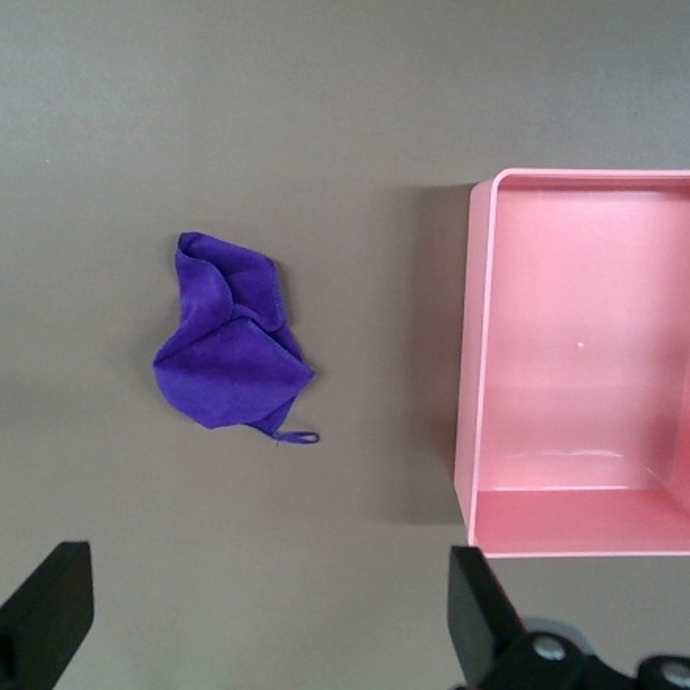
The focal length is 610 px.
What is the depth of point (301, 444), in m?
0.597
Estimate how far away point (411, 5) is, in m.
0.504
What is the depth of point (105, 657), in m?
0.656
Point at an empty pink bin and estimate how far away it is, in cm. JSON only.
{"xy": [479, 353], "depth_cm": 48.2}
